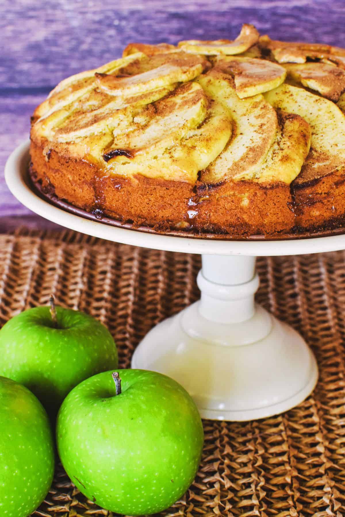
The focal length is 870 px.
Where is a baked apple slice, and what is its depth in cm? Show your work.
Position in the image: (172, 138)
Endpoints: (108, 173), (227, 111)
Size in the image = √((227 - 108)² + (173 - 111)²) = 134 px
Actual size ≈ 7.4 cm
Depth = focal length × actual size / size in the image = 870 × 7.4 / 134 = 48.0 cm
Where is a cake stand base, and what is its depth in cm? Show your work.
Position in the image: (231, 348)
Endpoints: (185, 310), (298, 403)
Size in the image = √((298 - 185)² + (403 - 310)²) = 146 px
Actual size ≈ 9.7 cm
Depth = focal length × actual size / size in the image = 870 × 9.7 / 146 = 57.8 cm
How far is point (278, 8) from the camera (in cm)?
72.1
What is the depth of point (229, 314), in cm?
58.5
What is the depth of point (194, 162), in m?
0.47
